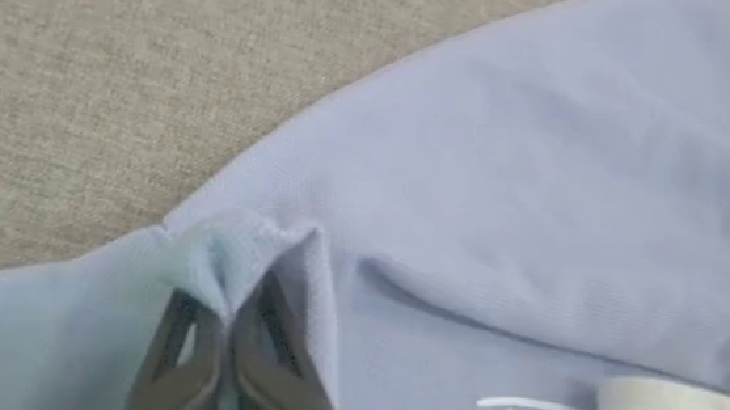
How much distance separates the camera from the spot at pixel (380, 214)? 15.2cm
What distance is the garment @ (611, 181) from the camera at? 19.6cm
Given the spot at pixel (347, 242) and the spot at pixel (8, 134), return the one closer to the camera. The spot at pixel (8, 134)
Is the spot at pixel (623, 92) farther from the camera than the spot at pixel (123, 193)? Yes
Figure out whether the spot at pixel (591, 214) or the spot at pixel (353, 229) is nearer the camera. The spot at pixel (353, 229)
